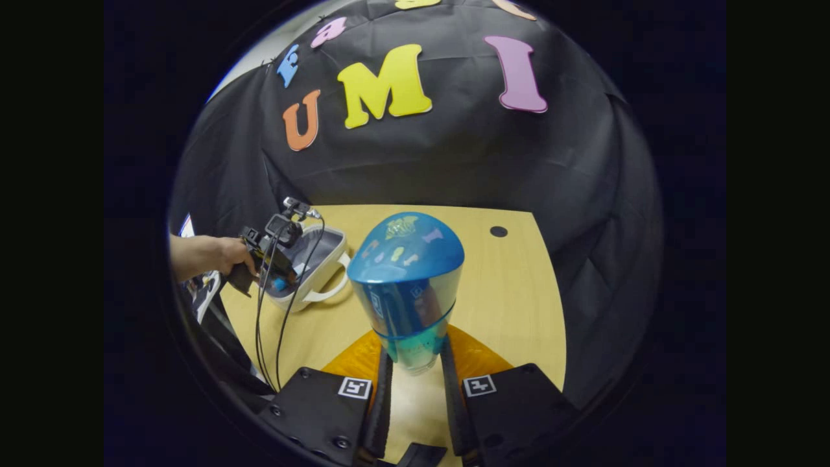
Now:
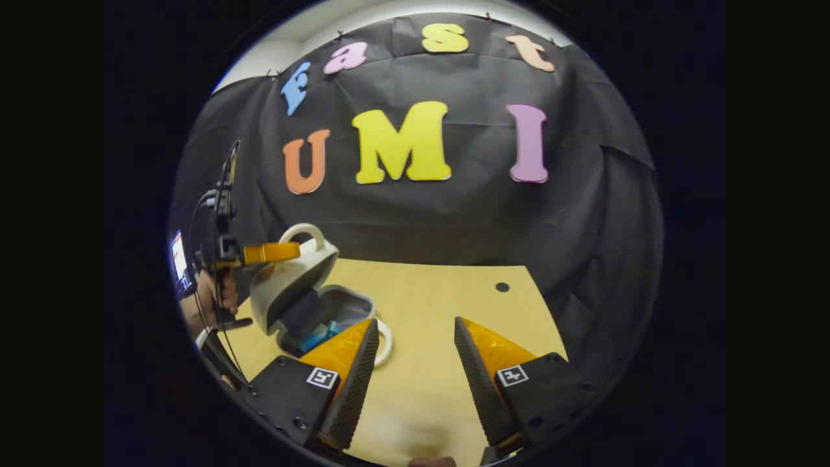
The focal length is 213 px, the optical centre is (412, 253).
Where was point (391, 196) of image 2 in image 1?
[377, 136]
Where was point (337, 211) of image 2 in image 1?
[331, 159]
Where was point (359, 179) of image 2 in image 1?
[347, 124]
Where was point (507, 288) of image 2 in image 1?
[504, 233]
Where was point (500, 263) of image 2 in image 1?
[502, 207]
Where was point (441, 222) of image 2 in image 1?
[429, 158]
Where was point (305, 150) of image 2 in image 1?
[301, 111]
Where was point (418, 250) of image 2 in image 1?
[410, 190]
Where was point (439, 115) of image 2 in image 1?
[414, 54]
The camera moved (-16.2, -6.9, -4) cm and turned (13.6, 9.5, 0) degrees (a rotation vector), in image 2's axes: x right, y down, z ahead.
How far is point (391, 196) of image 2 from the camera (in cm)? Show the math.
Same point in image 1: (377, 136)
Lens distortion: too large to triangulate
Depth ≈ 75.5 cm
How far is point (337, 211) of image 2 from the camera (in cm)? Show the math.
Same point in image 1: (331, 159)
Lens distortion: too large to triangulate
Depth ≈ 83.8 cm
